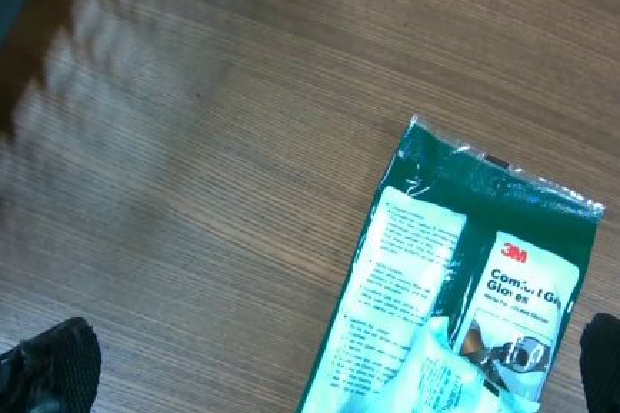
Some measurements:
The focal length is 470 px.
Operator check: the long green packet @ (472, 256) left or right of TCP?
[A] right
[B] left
[A] right

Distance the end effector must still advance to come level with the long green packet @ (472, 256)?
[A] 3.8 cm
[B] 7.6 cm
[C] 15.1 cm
[C] 15.1 cm

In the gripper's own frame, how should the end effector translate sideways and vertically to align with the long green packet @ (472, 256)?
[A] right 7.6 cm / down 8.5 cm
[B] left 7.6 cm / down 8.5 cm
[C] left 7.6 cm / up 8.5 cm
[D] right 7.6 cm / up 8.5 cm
[A] right 7.6 cm / down 8.5 cm

